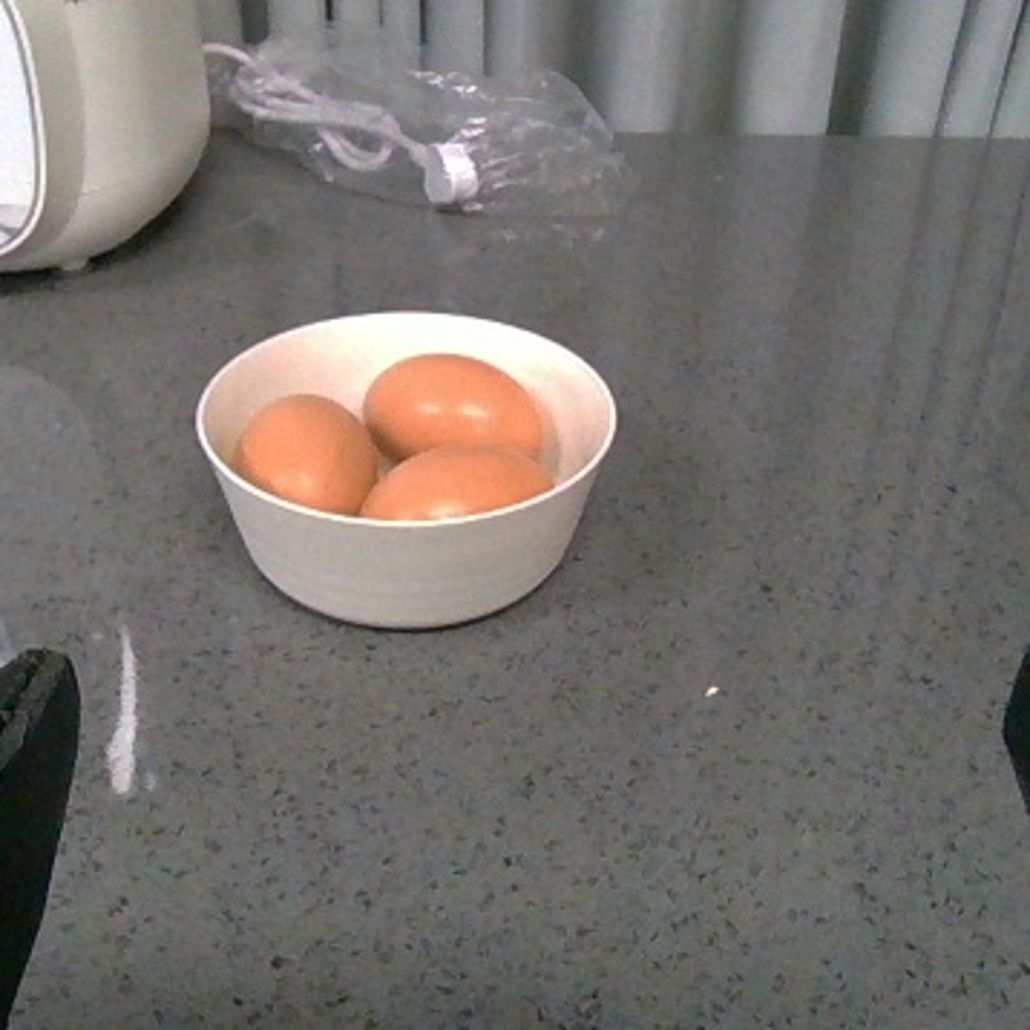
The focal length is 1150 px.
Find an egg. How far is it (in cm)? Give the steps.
Pixel: (306, 453)
Opposite edges: (248, 420), (371, 482)
Size in pixels = sqrt((371 - 248)**2 + (482 - 420)**2) = 138 px
Physical size ~ 4.1 cm
Depth = focal length * physical size / size in pixels = 1150 * 4.1 / 138 = 34.2 cm
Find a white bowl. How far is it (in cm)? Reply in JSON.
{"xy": [346, 568], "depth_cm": 29.5}
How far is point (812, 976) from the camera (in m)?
0.228
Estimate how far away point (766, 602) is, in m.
0.327
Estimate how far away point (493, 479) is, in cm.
30.5
